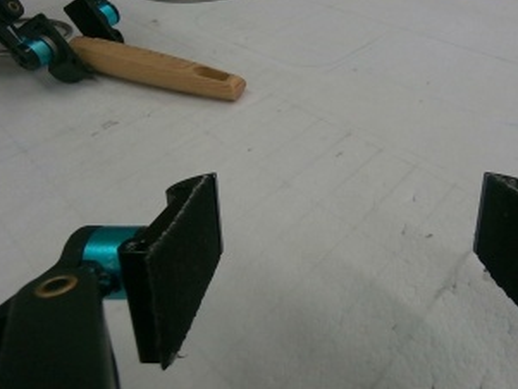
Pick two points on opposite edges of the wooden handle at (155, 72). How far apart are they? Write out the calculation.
Actual size ≈ 1.9 cm
Endpoints: (153, 85), (160, 54)
Size in pixels = √((160 - 153)² + (85 - 54)²) = 32 px
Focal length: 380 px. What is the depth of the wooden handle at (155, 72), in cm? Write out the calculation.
Distance = focal length × actual size / size in pixels = 380 × 1.9 / 32 = 22.6 cm
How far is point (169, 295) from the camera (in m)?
0.07
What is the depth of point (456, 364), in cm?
11.1
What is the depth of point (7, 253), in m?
0.14
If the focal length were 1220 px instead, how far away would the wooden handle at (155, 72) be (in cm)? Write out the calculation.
Distance = focal length × actual size / size in pixels = 1220 × 1.9 / 32 = 72.4 cm
